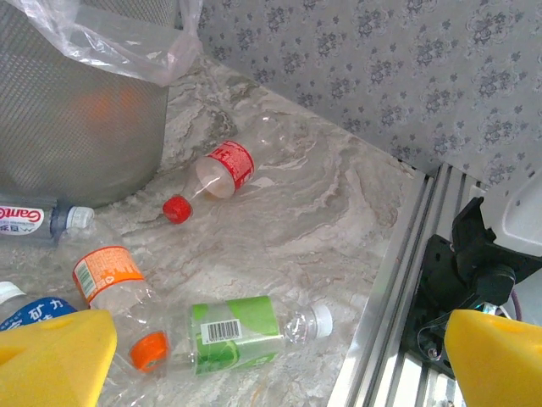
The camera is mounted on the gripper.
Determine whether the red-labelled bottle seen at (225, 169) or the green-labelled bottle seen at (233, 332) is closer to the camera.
the green-labelled bottle
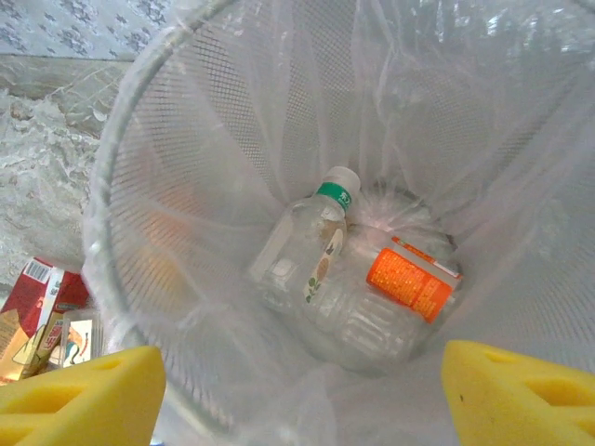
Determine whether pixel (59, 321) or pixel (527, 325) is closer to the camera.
pixel (527, 325)
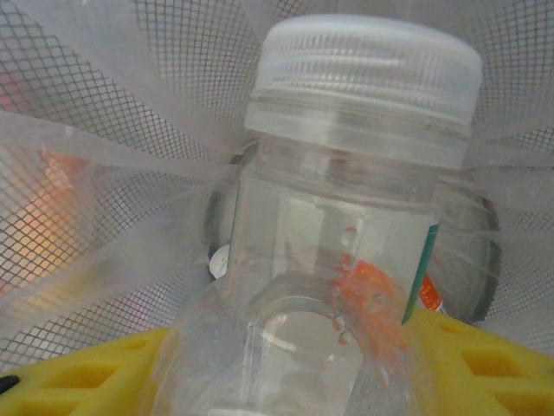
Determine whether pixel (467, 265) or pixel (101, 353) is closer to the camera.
pixel (101, 353)
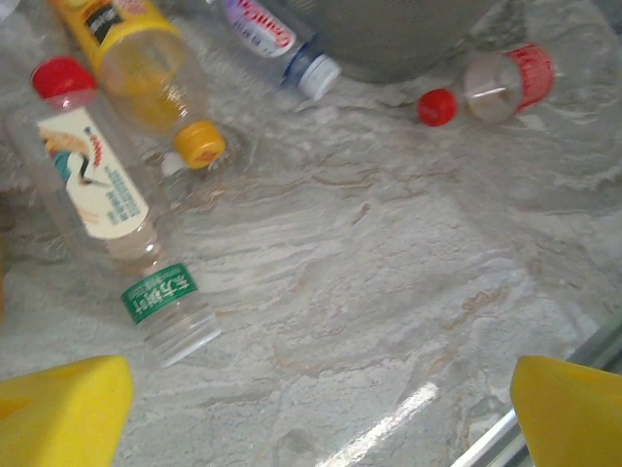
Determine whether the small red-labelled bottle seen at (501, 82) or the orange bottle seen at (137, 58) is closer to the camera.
the orange bottle
